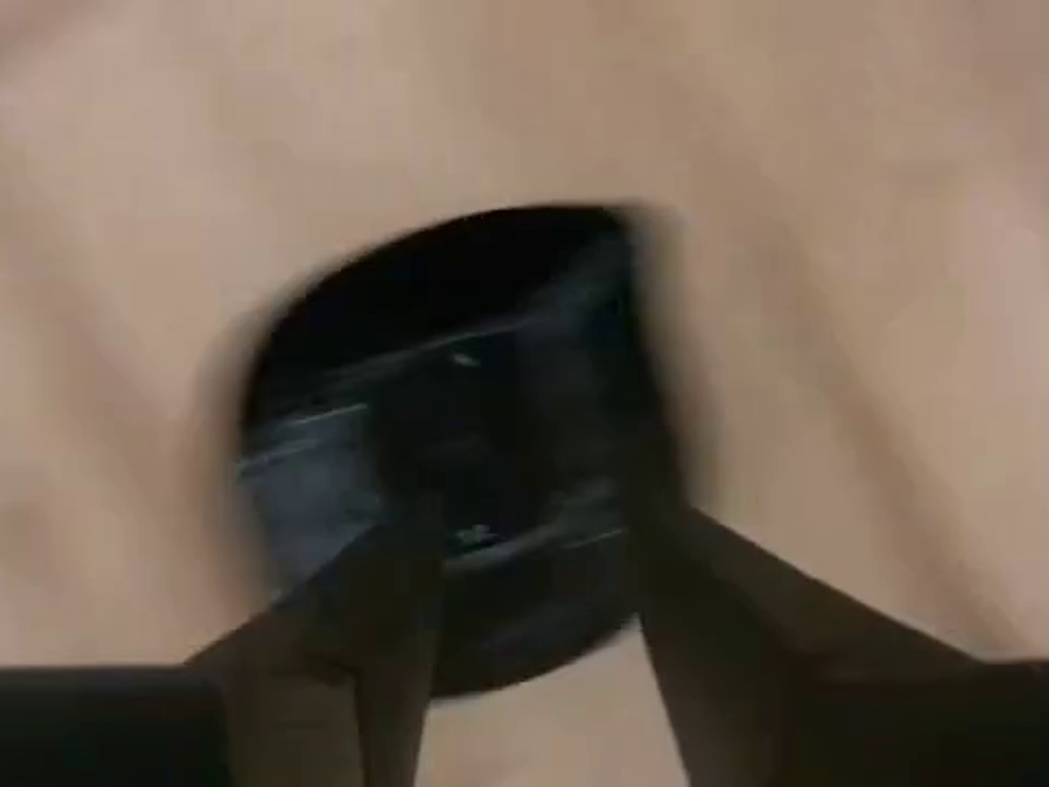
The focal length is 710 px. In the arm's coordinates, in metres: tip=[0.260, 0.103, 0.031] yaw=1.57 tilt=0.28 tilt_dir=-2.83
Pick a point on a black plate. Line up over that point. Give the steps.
Black plate: at (449, 440)
Where the gripper would land: (542, 492)
Offset right in the picture ≈ -0.017 m
Offset up in the picture ≈ 0.009 m
Picture right, in the arm's axes = (cos(yaw), sin(yaw)) = (cos(1.57), sin(1.57)) = (0.001, 1.000)
Picture up, in the arm's axes = (-sin(yaw), cos(yaw)) = (-1.000, 0.001)
Move = offset right * picture right + offset up * picture up = -0.017 * (0.001, 1.000) + 0.009 * (-1.000, 0.001) = (-0.009, -0.017) m
New position = tip + move = (0.260, 0.103) + (-0.009, -0.017) = (0.251, 0.086) m
Length of the move = sqrt((-0.009)^2 + (-0.017)^2) = 0.019 m
Lined up already (within 0.02 m)? 0.019 < 0.02, so yes
